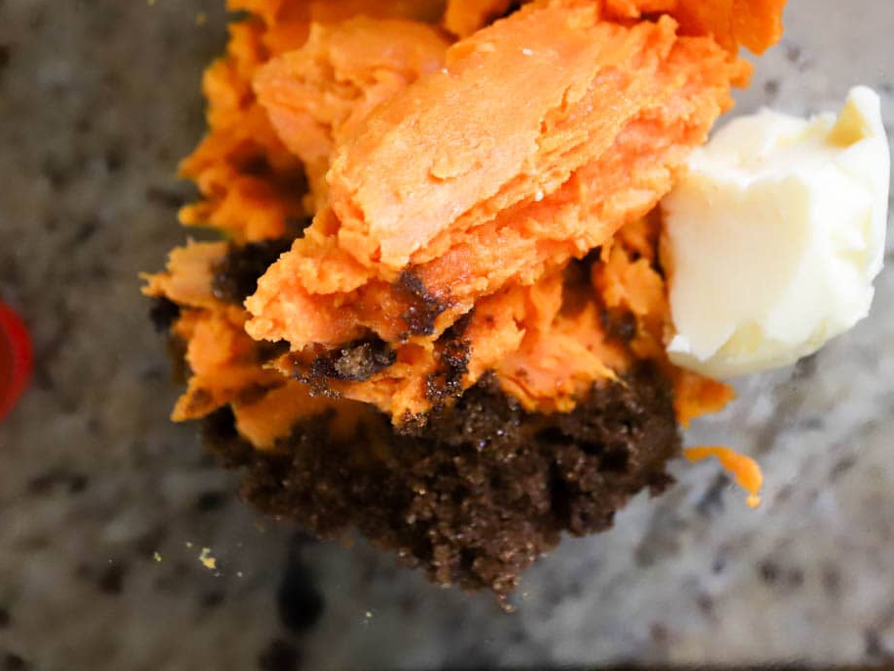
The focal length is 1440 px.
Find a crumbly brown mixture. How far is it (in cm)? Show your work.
Position in the image: (465, 474)
Opposite edges: (245, 497), (677, 453)
Size in the image = sqrt((677 - 245)^2 + (497 - 453)^2) = 434 px
Real size: about 7.0 cm
Depth = focal length * real size / size in the image = 1440 * 7.0 / 434 = 23.2 cm
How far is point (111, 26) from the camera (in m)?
0.262
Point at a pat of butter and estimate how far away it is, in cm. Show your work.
Position in the image: (776, 236)
Opposite edges: (697, 368), (865, 87)
Size in the image = sqrt((865 - 697)^2 + (368 - 87)^2) = 327 px
Real size: about 5.1 cm
Depth = focal length * real size / size in the image = 1440 * 5.1 / 327 = 22.5 cm
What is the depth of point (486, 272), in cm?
21.0
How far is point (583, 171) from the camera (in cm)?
21.6
